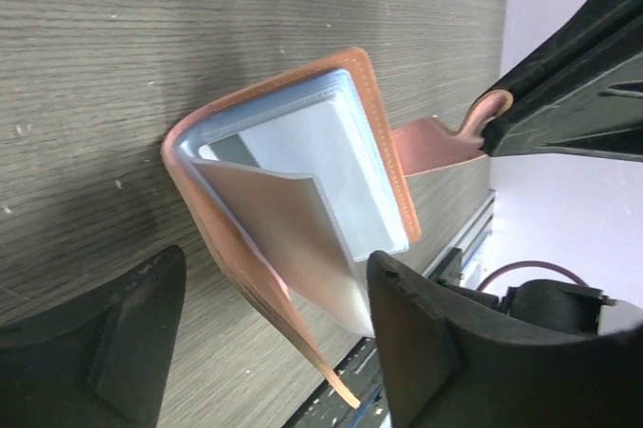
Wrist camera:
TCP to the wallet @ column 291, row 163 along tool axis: 2.8 cm.
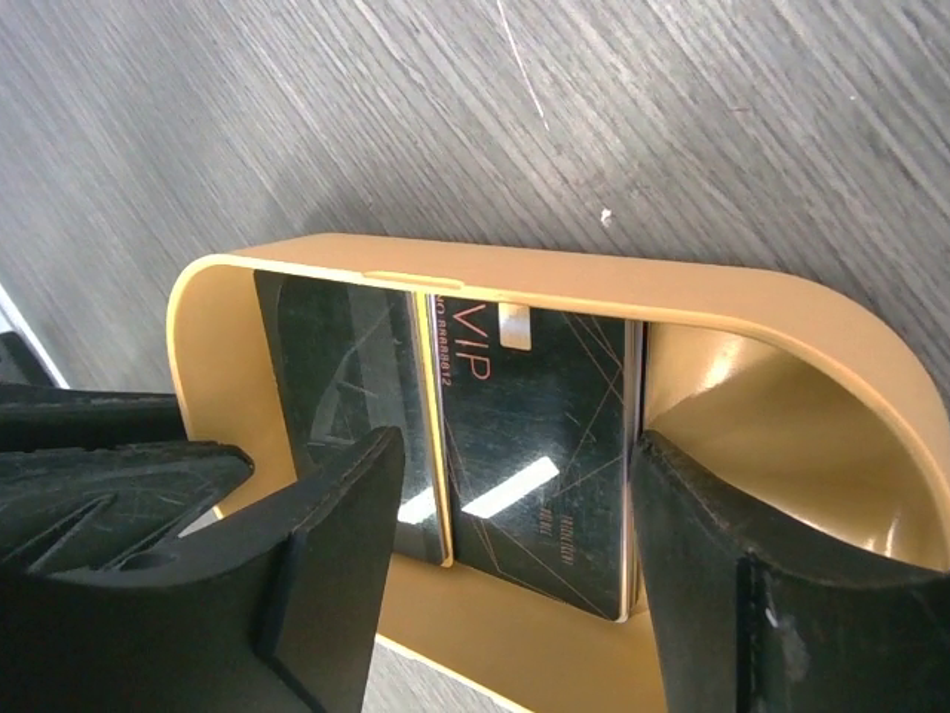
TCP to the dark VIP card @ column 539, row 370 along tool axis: 1.2 cm.
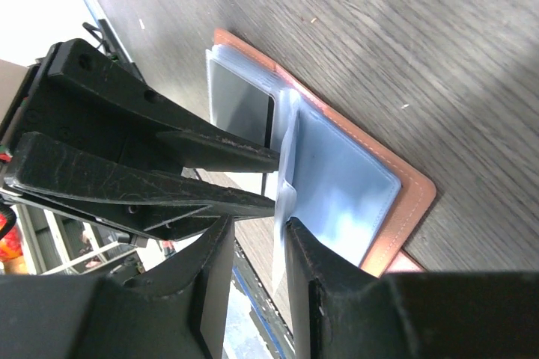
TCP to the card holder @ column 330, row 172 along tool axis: 2.0 cm.
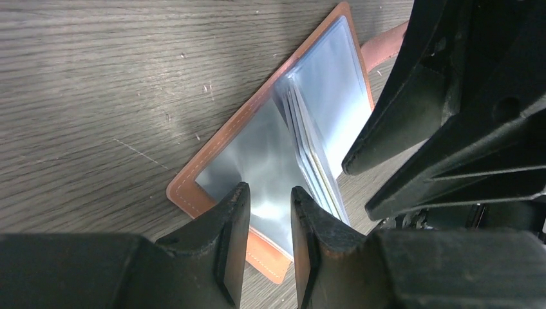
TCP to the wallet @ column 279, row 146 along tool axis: 3.1 cm.
